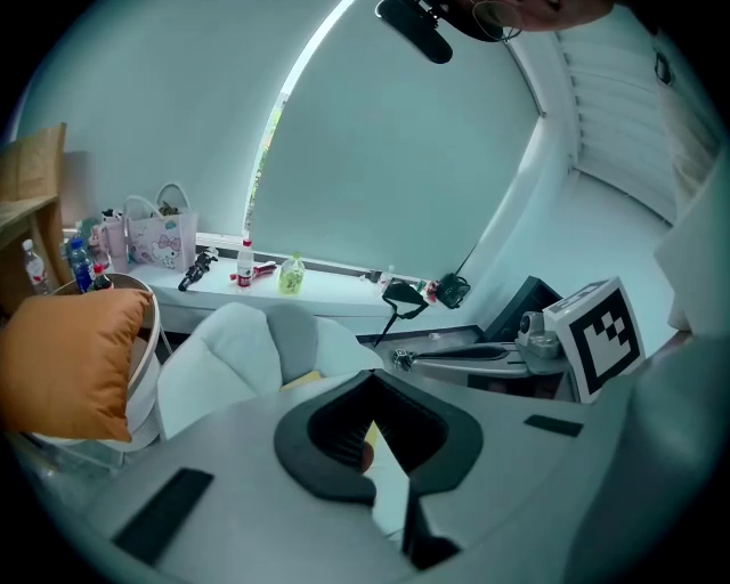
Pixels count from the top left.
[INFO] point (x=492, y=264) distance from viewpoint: 1405 millimetres
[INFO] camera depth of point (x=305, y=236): 793 millimetres
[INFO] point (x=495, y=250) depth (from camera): 1362 millimetres
